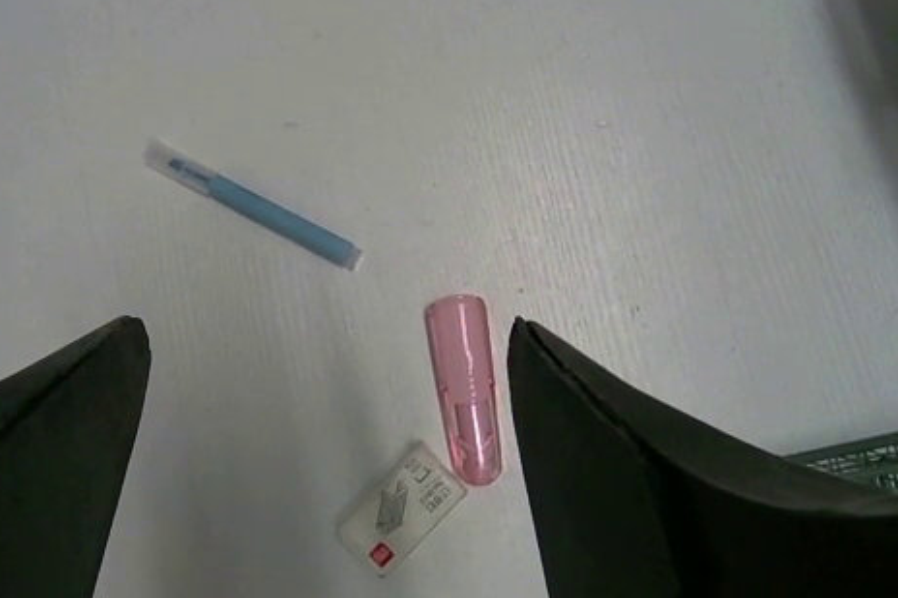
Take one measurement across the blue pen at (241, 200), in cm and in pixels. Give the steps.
Real size ≈ 12.1 cm
Endpoints: (148, 151), (357, 261)
Size in pixels = √((357 − 148)² + (261 − 151)²) = 236 px
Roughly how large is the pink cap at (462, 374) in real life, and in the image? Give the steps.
Real size ≈ 8.4 cm
Endpoints: (454, 297), (475, 484)
Size in pixels = √((475 − 454)² + (484 − 297)²) = 188 px
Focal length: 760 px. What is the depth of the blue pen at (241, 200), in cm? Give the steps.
Distance from the camera = focal length × real size ÷ size in pixels = 760 × 12.1 ÷ 236 = 39.0 cm
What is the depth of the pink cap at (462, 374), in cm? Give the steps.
Distance from the camera = focal length × real size ÷ size in pixels = 760 × 8.4 ÷ 188 = 34.0 cm
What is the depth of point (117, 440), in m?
0.132
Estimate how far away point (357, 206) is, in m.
0.371
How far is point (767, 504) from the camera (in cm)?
6.3
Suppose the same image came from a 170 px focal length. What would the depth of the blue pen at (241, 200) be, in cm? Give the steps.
Distance from the camera = focal length × real size ÷ size in pixels = 170 × 12.1 ÷ 236 = 8.7 cm
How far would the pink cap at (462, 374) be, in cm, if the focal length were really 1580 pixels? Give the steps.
Distance from the camera = focal length × real size ÷ size in pixels = 1580 × 8.4 ÷ 188 = 70.6 cm
